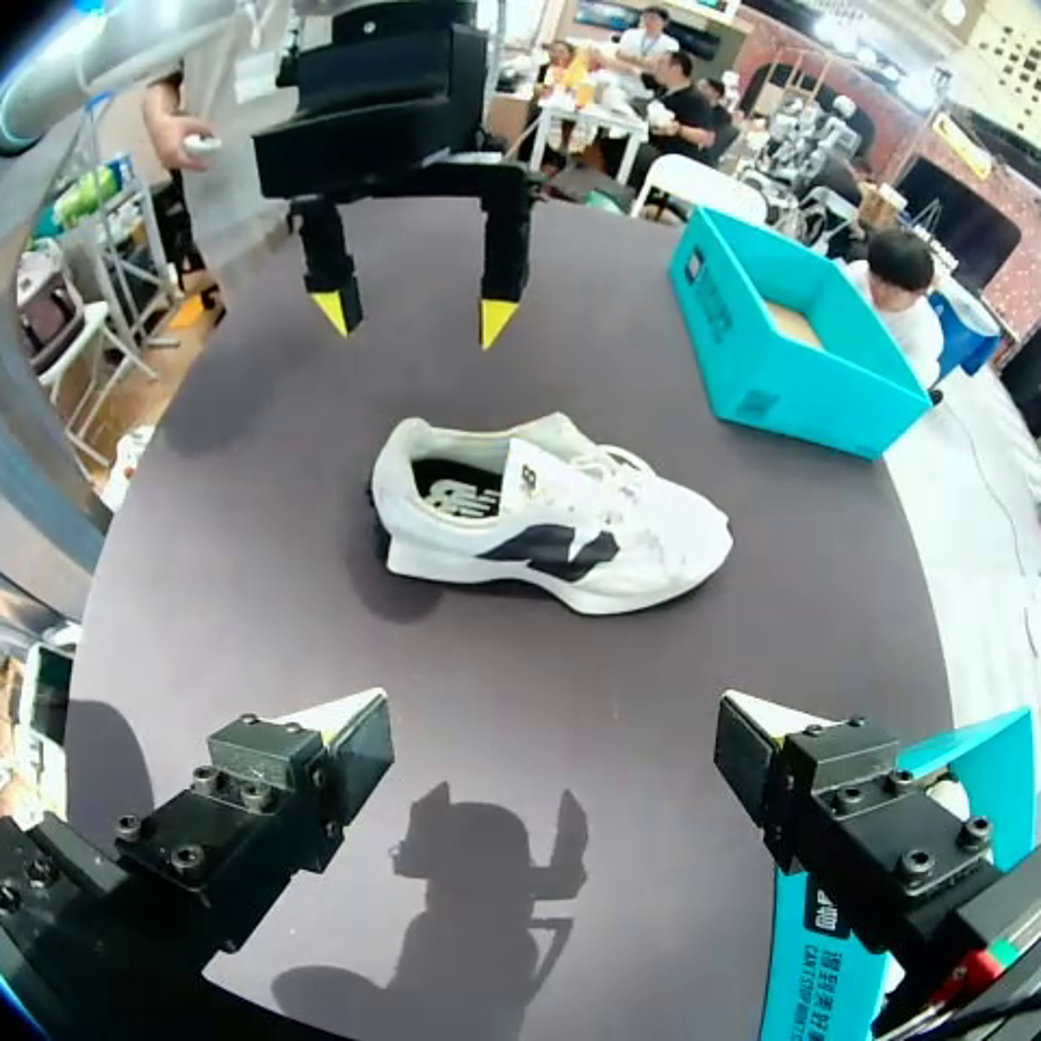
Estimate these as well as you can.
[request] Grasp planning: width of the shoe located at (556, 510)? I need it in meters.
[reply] 0.118 m
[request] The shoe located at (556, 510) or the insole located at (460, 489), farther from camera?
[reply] the insole
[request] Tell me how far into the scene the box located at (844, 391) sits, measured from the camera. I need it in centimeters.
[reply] 44.6 cm
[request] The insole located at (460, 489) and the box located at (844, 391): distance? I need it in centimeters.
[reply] 44.9 cm
